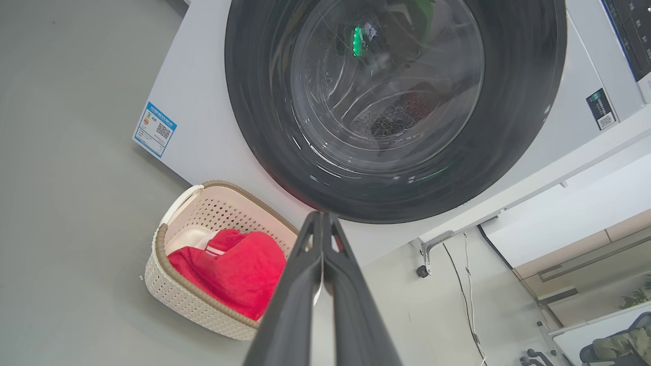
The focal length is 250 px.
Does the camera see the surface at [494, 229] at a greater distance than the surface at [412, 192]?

Yes

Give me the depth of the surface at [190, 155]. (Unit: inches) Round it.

19

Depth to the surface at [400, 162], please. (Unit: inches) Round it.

17

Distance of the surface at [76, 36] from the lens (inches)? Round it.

19

